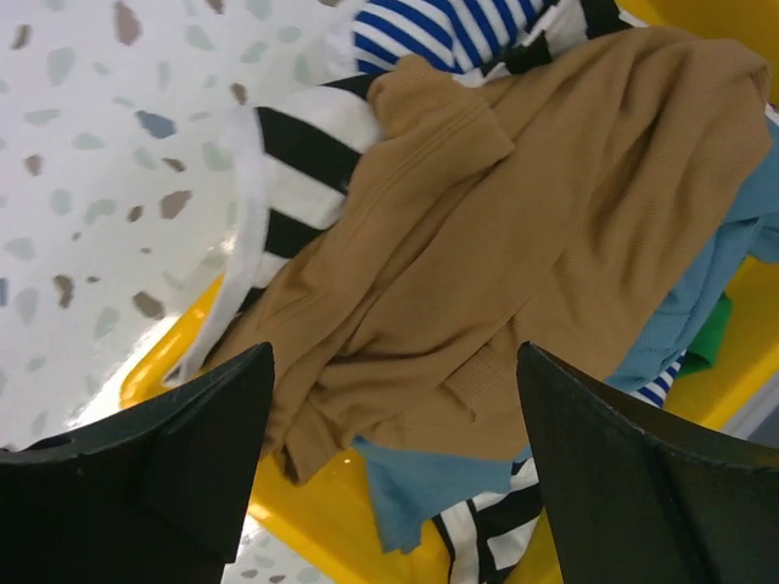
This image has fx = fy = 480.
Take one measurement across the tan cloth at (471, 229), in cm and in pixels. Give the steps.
Physical span ≈ 15.0 cm
Edge pixels: (362, 157), (635, 339)
Span in pixels = √((635 − 362)² + (339 − 157)²) = 328 px
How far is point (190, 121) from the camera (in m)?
0.266
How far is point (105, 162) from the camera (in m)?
0.264
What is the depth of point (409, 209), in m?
0.198
